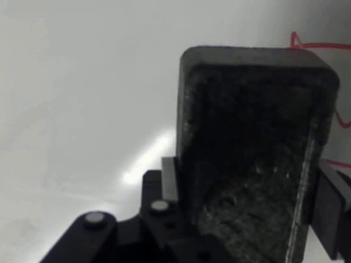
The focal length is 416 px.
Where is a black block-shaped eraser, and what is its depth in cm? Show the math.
Position in the image: (257, 101)
Edge pixels: (176, 147), (316, 166)
Apparent span = sqrt((316 - 176)^2 + (166 - 147)^2) = 141 px
Real span ≈ 4.9 cm
Distance = focal length * real span / apparent span = 416 * 4.9 / 141 = 14.5 cm
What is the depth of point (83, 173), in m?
0.247
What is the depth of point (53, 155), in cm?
24.8
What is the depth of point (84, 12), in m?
0.223
